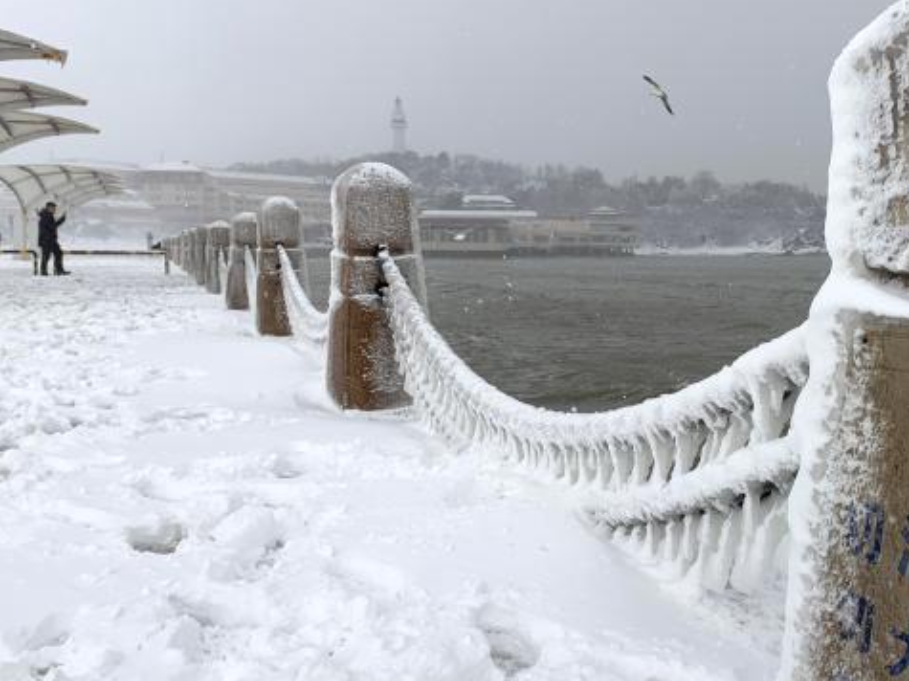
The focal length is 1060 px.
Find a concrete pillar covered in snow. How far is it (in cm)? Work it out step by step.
Pixel: (360, 282)
Edges: (360, 410), (376, 165)
Size in the image = sqrt((376 - 360)^2 + (410 - 165)^2) = 246 px
Physical size ≈ 112.0 cm
Depth = focal length * physical size / size in the image = 1060 * 112.0 / 246 = 482.6 cm
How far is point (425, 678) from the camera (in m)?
2.047
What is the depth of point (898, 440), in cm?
152.5
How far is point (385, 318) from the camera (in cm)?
485.8
